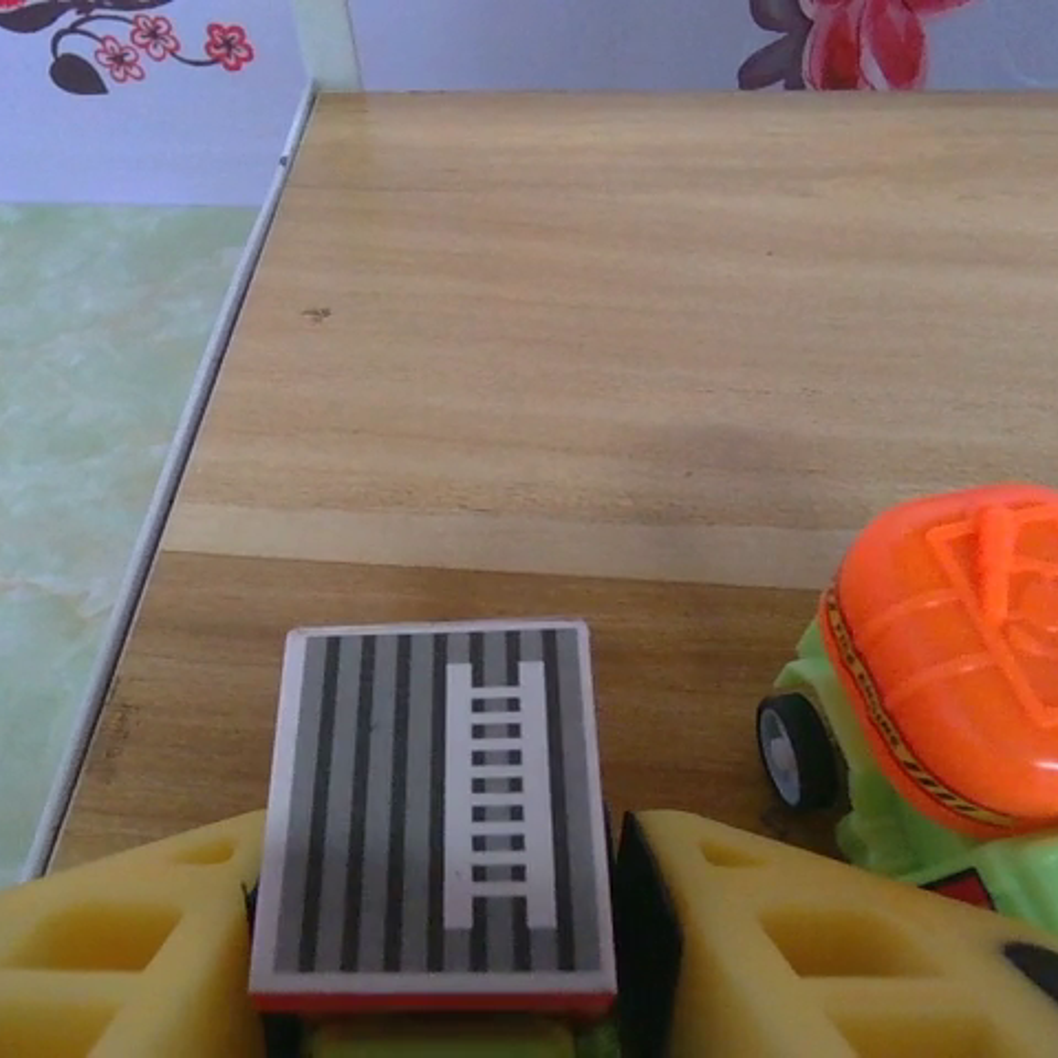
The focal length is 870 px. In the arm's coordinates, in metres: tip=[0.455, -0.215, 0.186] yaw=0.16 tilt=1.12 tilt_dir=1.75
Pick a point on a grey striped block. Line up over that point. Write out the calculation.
Grey striped block: pixel (437, 854)
Spot straight below the gripper: (468, 799)
Offset right in the image ≈ -0.001 m
Offset up in the image ≈ -0.013 m
Image right, in the arm's axes = (cos(yaw), sin(yaw)) = (cos(0.16), sin(0.16)) = (0.987, 0.159)
Image up, in the arm's axes = (-sin(yaw), cos(yaw)) = (-0.159, 0.987)
Move = offset right × image right + offset up × image up = -0.001 × (0.987, 0.159) + (-0.013) × (-0.159, 0.987) = (0.001, -0.013) m
New position = tip + move = (0.455, -0.215) + (0.001, -0.013) = (0.456, -0.228) m
Distance to move = √(0.001² + (-0.013)²) = 0.013 m
Lined up already (within 0.02 m)? 0.013 < 0.02, so yes
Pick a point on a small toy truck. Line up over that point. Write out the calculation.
Small toy truck: pixel (970, 695)
Spot straight below the gripper: (468, 799)
Offset right in the image ≈ 0.042 m
Offset up in the image ≈ -0.001 m
Image right, in the arm's axes = (cos(yaw), sin(yaw)) = (cos(0.16), sin(0.16)) = (0.987, 0.159)
Image up, in the arm's axes = (-sin(yaw), cos(yaw)) = (-0.159, 0.987)
Move = offset right × image right + offset up × image up = 0.042 × (0.987, 0.159) + (-0.001) × (-0.159, 0.987) = (0.042, 0.006) m
New position = tip + move = (0.455, -0.215) + (0.042, 0.006) = (0.497, -0.209) m
Distance to move = √(0.042² + 0.006²) = 0.042 m
Lined up already (within 0.02 m)? 0.042 ≥ 0.02, so no
